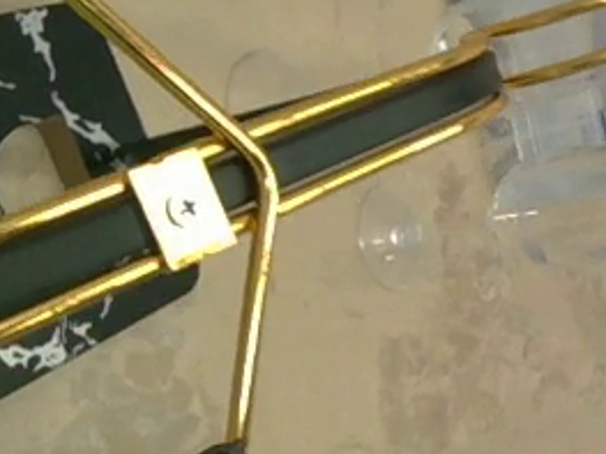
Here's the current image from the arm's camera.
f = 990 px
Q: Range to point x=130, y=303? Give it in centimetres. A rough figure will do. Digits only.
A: 47
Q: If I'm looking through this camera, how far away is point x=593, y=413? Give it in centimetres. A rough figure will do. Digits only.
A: 82
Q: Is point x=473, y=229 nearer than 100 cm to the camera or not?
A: Yes
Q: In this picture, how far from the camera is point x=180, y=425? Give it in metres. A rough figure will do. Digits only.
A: 0.50
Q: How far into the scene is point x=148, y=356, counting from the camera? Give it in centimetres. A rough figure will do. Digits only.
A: 50
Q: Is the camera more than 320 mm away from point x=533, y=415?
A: Yes
